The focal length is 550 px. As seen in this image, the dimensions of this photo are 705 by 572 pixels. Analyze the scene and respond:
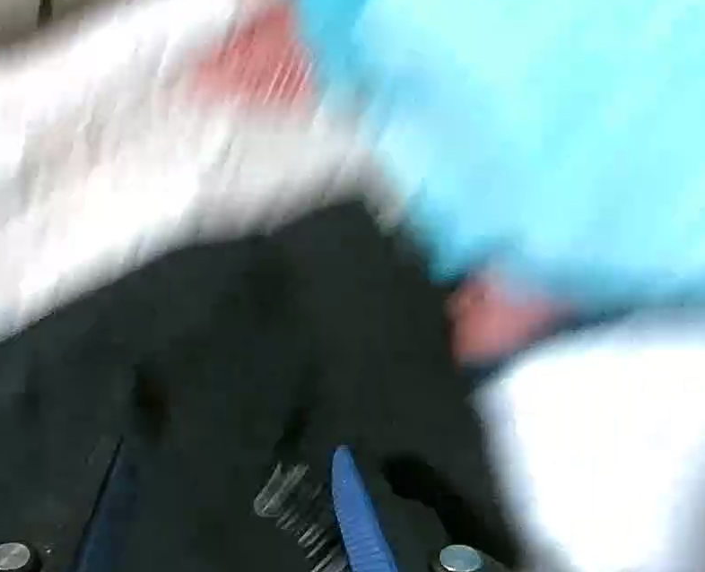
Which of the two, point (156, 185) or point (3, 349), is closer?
point (3, 349)

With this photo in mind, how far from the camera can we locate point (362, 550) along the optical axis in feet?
0.299

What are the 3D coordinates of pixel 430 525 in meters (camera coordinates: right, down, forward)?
(0.015, 0.040, 0.087)

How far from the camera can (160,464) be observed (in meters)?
0.155

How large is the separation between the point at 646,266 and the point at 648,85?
3.7 cm

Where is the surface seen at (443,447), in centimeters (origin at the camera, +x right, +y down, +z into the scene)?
(2.5, 4.1, 13.9)

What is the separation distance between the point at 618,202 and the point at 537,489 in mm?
66

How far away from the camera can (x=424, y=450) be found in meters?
0.140

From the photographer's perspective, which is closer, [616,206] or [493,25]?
[616,206]

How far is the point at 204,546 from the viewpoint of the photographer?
0.148 metres

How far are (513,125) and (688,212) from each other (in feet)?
0.149

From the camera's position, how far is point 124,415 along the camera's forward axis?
162 millimetres

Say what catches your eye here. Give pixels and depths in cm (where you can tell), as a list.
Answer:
- pants (26,443): 16.6 cm
- clear ribbed strip (313,541)
- turquoise cloth (599,47): 10.5 cm

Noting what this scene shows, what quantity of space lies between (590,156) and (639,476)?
0.063 m

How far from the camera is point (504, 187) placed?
0.408 ft

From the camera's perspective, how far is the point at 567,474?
0.111 meters

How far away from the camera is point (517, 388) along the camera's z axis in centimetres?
13.4

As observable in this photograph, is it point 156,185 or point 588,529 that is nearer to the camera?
point 588,529
